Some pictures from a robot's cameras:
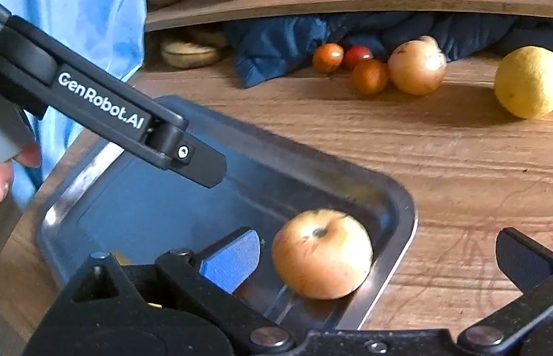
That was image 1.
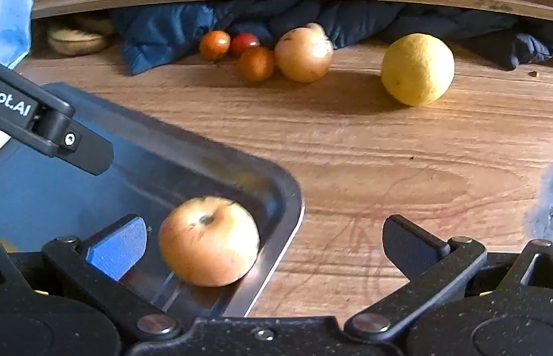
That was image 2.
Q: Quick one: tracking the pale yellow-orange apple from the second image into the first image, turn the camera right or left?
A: right
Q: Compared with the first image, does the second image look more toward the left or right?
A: right
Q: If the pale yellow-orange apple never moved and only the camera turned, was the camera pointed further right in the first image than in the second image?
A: no
